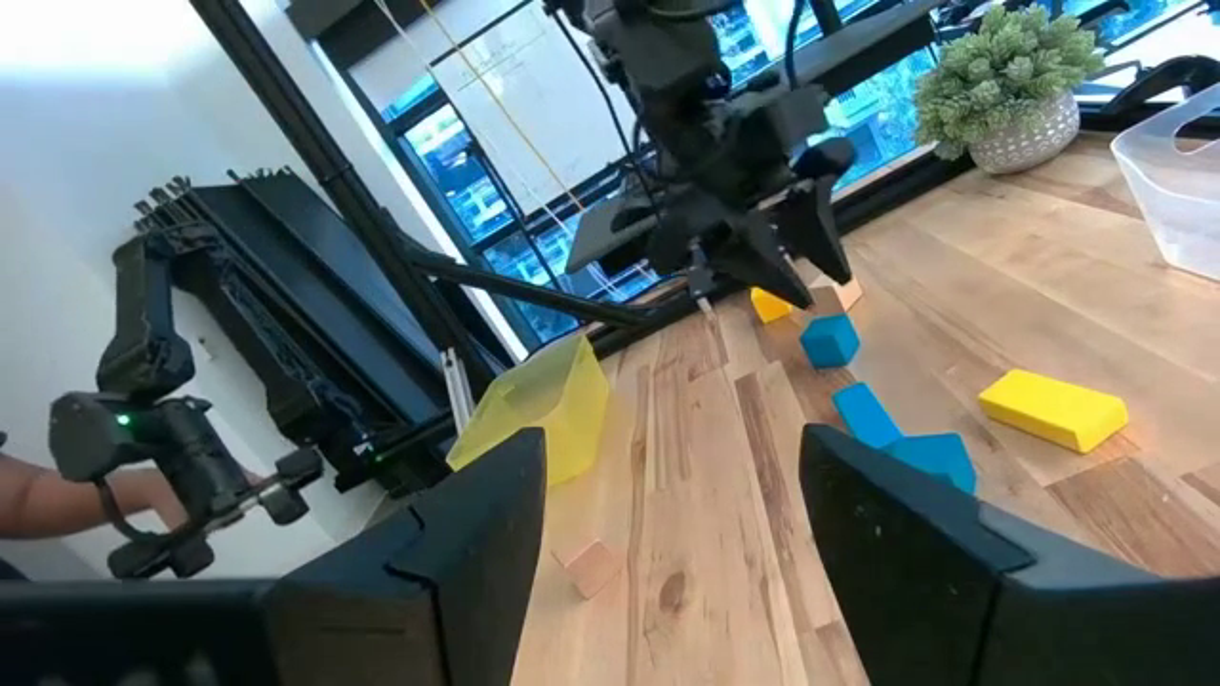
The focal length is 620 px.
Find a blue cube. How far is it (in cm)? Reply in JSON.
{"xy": [828, 340], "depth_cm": 46.9}
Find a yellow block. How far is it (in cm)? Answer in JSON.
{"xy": [1074, 416], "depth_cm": 29.8}
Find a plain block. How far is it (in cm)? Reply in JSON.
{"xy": [870, 425], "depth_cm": 37.3}
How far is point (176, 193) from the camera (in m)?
2.441
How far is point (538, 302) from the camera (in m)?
0.771
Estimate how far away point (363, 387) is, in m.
2.863
